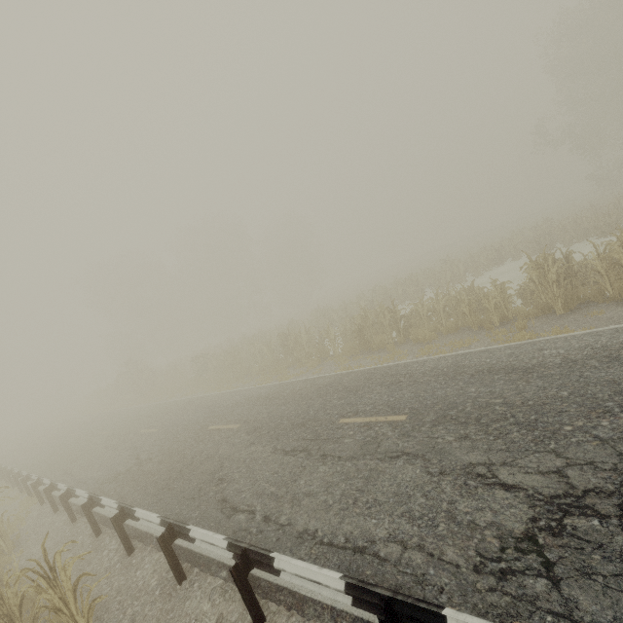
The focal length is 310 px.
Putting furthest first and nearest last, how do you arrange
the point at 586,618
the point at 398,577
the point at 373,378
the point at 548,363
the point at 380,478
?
the point at 373,378, the point at 548,363, the point at 380,478, the point at 398,577, the point at 586,618

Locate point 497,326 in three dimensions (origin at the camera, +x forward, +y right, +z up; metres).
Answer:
(10.52, 6.30, -0.51)

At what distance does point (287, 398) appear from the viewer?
36.3ft

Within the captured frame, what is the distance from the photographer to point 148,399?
80.5 feet

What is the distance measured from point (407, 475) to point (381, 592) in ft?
8.13

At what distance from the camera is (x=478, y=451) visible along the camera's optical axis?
494 cm

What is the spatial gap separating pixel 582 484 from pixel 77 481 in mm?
14972

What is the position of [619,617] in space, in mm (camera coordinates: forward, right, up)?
(2598, 2569, -2553)

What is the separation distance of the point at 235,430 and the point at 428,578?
7538mm

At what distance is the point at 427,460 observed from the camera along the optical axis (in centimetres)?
518

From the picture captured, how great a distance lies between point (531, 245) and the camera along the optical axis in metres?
20.9

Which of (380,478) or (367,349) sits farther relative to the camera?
(367,349)

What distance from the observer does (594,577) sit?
2.90 meters

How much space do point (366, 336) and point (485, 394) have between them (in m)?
7.93

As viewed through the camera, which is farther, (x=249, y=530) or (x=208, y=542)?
(x=249, y=530)

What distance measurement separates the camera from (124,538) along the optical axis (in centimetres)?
631

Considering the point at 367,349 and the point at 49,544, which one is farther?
the point at 367,349

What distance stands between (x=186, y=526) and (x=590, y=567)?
5.08 m

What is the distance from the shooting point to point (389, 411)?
7.25 meters

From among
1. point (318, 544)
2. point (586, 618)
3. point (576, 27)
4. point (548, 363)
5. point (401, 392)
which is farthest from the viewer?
point (576, 27)

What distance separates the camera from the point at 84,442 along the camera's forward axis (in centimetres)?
1748

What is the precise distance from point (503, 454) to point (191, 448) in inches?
352
